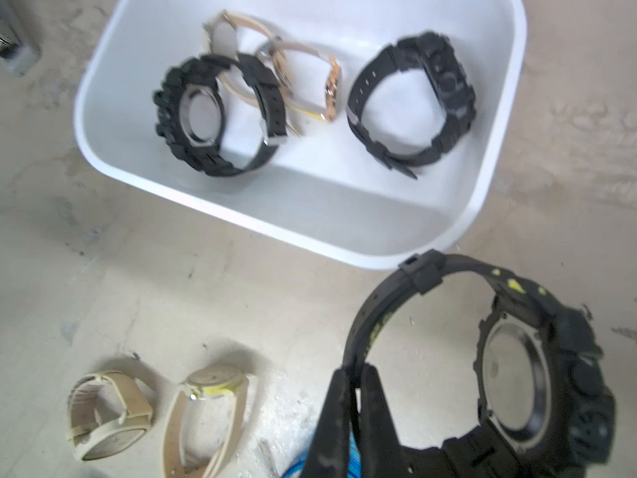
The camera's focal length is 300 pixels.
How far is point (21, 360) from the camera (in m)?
0.237
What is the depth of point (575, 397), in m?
0.089
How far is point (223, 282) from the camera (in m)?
0.221
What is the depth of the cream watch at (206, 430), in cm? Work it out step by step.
Real size ≈ 4.8 cm
Endpoints: (167, 422), (239, 437)
Size in the image = sqrt((239 - 167)^2 + (437 - 422)^2) = 74 px
Distance = focal length * real size / size in the image = 300 * 4.8 / 74 = 19.5 cm
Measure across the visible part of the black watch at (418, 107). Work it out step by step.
Real size ≈ 7.7 cm
Endpoints: (376, 57), (452, 148)
Size in the image = sqrt((452 - 376)^2 + (148 - 57)^2) = 119 px
